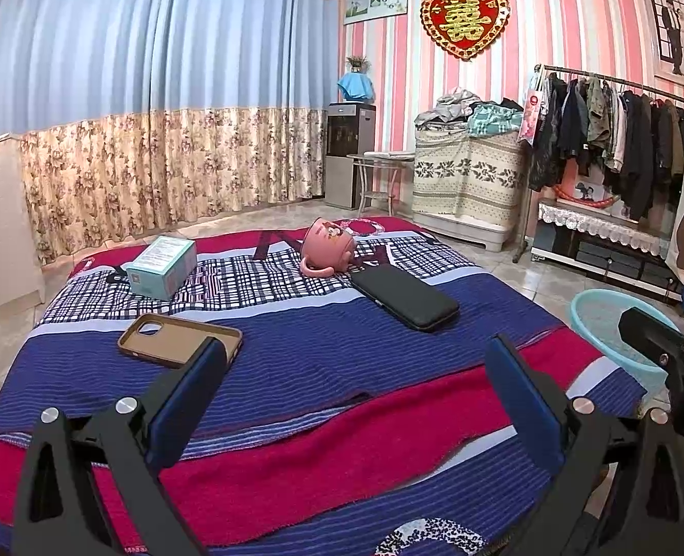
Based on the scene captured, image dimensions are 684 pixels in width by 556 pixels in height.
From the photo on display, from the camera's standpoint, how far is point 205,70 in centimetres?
192.6

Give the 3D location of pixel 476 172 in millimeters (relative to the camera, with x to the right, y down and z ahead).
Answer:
(901, -697, 1911)

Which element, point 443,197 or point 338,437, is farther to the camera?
point 443,197

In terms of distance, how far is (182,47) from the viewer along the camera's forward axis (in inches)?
66.51

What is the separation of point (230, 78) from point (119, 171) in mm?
1176

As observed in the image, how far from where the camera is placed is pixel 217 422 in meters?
0.238

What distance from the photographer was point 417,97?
2436mm

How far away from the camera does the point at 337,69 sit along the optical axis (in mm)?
2794

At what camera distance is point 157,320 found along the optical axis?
356 millimetres

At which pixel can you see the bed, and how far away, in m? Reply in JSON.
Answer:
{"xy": [303, 351], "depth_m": 0.332}

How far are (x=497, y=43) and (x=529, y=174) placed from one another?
4.023ft

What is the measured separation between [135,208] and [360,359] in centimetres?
233.3

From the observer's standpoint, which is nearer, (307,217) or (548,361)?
(548,361)

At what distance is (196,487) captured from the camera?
0.583ft

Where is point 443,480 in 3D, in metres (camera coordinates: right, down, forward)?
(0.072, 0.151, 0.190)

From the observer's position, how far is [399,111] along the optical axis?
260.3 centimetres

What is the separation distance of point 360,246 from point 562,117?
5.681ft

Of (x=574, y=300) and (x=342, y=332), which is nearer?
(x=342, y=332)
